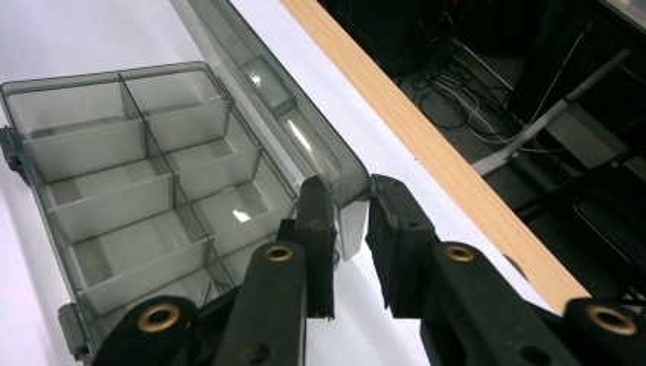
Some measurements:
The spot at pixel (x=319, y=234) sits 7.3 centimeters from the camera.
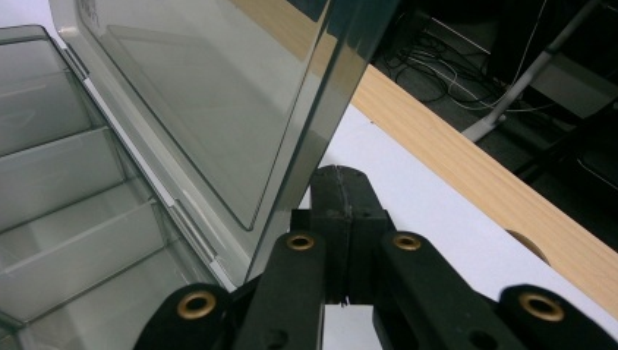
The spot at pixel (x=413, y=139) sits 29.4 centimeters from the camera.
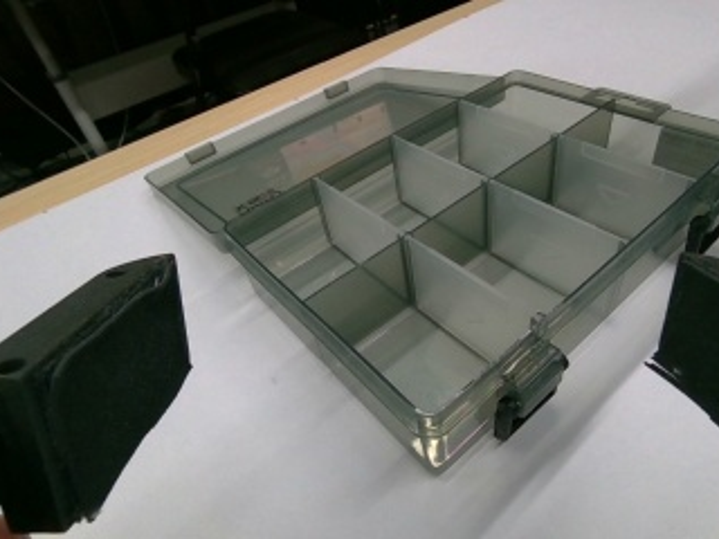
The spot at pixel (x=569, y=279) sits 19.8 centimeters from the camera.
